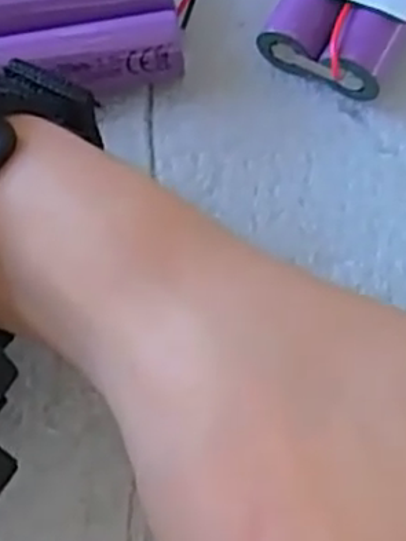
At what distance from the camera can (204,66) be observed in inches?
9.80

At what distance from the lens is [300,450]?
130mm

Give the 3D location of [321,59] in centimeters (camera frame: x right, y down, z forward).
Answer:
(3.1, -5.5, 23.2)

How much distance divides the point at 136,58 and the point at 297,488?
0.14m

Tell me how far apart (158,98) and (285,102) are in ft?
0.12

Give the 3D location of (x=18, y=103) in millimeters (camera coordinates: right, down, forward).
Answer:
(-35, -31, 167)

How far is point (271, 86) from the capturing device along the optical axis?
0.25 meters

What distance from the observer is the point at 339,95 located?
24.1 cm

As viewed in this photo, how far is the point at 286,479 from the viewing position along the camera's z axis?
129mm

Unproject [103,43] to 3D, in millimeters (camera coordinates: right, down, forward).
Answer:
(-26, -60, 233)

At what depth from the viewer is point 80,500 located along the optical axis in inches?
8.15

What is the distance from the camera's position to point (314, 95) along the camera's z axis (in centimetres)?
24.4

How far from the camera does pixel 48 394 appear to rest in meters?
0.21

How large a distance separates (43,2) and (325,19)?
0.248ft

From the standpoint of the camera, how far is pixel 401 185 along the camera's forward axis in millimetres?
233
